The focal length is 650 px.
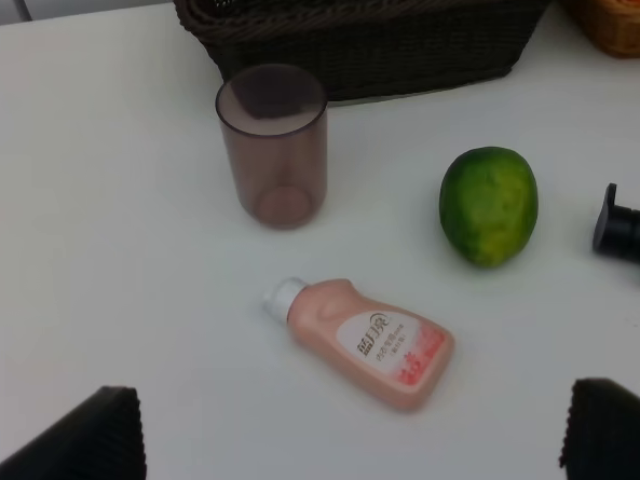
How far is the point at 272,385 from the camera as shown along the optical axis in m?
0.396

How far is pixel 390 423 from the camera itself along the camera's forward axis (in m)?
0.380

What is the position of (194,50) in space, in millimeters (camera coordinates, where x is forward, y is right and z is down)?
(587, -111, -168)

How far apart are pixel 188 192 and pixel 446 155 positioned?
199 mm

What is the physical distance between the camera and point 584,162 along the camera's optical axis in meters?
0.500

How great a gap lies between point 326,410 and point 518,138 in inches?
10.66

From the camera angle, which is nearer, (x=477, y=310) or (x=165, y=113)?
(x=477, y=310)

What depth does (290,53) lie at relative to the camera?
1.574 ft

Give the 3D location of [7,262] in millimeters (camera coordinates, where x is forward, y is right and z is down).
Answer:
(454, -212, 15)

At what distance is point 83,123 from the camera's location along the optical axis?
1.749 feet

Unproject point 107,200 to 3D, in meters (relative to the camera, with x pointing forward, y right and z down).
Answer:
(0.486, -0.155, -0.029)

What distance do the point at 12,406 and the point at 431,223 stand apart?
293 mm

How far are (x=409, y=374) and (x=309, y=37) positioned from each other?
0.819ft

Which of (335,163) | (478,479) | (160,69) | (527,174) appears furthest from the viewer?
(160,69)

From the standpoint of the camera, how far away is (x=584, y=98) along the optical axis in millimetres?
543

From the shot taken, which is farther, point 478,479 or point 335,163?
point 335,163

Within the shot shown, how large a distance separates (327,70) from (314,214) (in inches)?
4.57

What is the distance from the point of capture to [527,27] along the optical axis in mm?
504

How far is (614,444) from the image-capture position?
10.1 cm

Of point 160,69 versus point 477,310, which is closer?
point 477,310

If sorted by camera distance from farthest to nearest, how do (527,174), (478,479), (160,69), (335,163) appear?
(160,69)
(335,163)
(527,174)
(478,479)

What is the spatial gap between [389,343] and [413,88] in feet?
0.836

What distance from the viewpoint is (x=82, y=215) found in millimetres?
478
